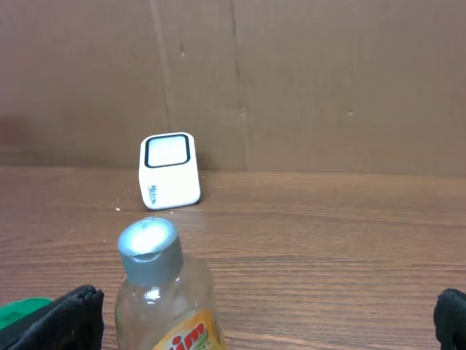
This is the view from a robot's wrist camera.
With respect to the gripper tips, the lateral displacement of the bottle is 2.3 in to the left.
Centering the tool tip on the white barcode scanner calls for a sideways translation of 6.6 in to the left.
The distance between the lens and the white barcode scanner is 20.1 in.
The axial distance from the jaws to the bottle is 2.2 in.
In the camera picture, the vertical way to aim at the bottle is down.
